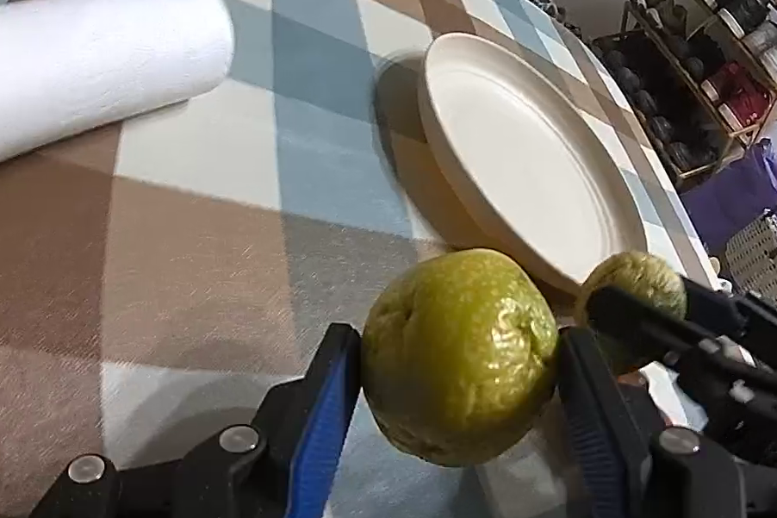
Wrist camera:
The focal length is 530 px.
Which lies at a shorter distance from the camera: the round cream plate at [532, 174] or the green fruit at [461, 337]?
That's the green fruit.

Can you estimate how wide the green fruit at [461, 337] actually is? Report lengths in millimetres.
Something like 45 mm.

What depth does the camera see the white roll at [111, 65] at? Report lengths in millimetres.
Around 129 mm.

